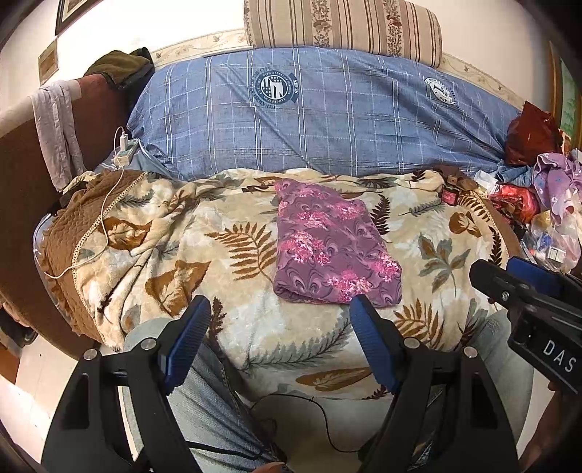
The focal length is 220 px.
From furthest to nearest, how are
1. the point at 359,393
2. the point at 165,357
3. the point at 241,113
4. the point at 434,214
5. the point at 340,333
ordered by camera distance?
the point at 241,113
the point at 434,214
the point at 359,393
the point at 340,333
the point at 165,357

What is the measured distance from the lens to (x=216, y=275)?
392 mm

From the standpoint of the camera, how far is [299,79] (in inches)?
21.97

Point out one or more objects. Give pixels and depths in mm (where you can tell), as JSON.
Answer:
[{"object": "blue plaid bedding", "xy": [327, 120], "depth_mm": 596}, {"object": "striped bolster", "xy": [346, 27]}, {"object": "leaf-print blanket", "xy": [152, 254], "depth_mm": 416}]

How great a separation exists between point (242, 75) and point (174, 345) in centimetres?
74.2

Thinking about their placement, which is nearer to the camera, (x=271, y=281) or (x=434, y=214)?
(x=271, y=281)

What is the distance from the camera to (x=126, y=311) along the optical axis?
339mm

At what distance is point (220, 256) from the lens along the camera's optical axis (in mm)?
425

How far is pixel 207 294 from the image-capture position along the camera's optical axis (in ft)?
1.200

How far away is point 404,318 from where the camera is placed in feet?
1.053

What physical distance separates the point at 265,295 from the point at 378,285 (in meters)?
0.184

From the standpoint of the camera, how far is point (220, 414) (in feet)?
0.706

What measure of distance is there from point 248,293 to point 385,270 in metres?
0.229

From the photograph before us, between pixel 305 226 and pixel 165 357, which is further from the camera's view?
pixel 305 226

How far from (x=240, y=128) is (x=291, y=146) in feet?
0.551

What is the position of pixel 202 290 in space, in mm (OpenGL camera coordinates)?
(-136, -91, -370)

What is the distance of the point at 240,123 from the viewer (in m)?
0.617

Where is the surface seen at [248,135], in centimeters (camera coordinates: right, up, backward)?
(-9.6, 31.5, -62.8)
